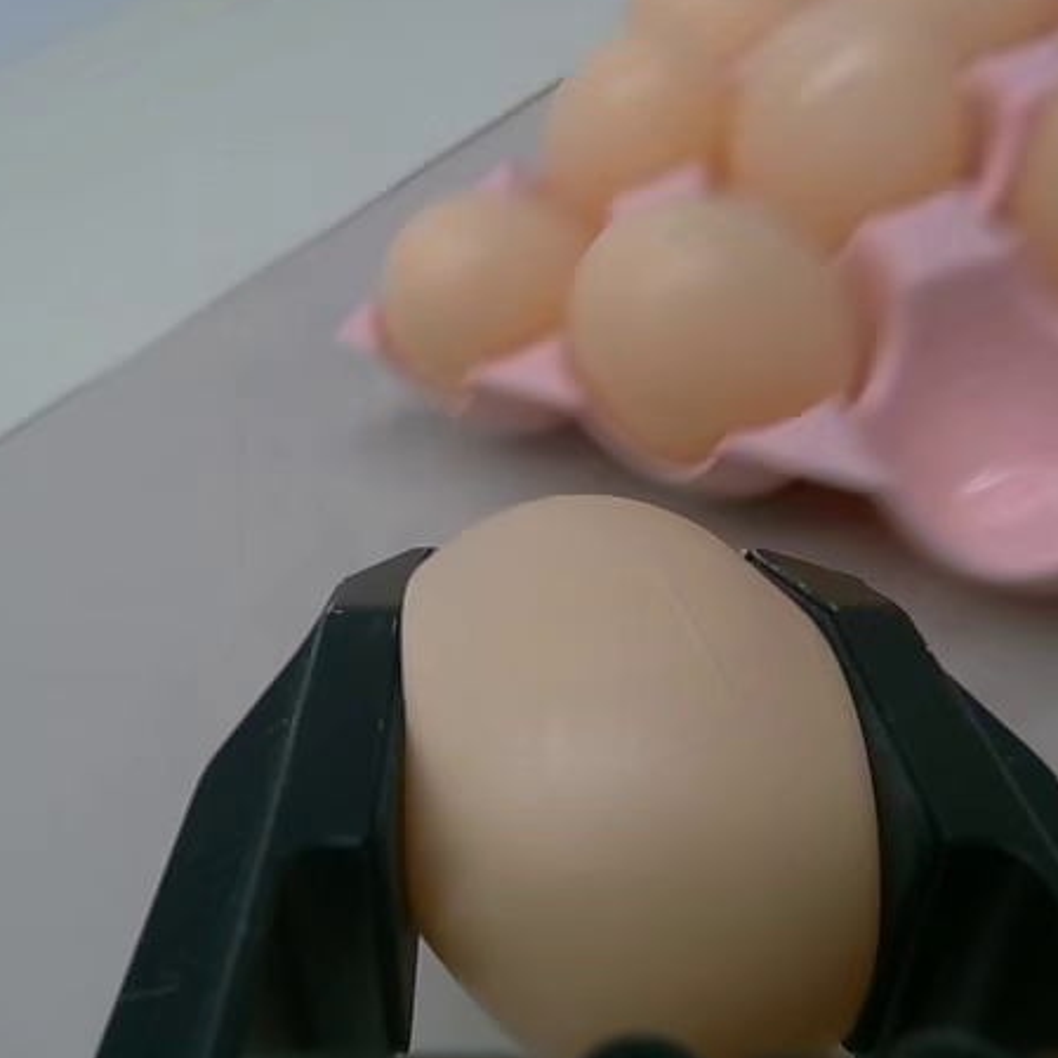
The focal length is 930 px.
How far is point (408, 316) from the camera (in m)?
0.147
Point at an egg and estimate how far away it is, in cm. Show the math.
Pixel: (644, 854)
Endpoints: (407, 786), (871, 776)
Span in the image = √((871 - 407)² + (786 - 776)²) = 464 px
Physical span ≈ 3.3 cm
Depth = focal length × physical span / span in the image = 930 × 3.3 / 464 = 6.6 cm
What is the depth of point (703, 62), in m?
0.163
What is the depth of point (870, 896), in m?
0.062
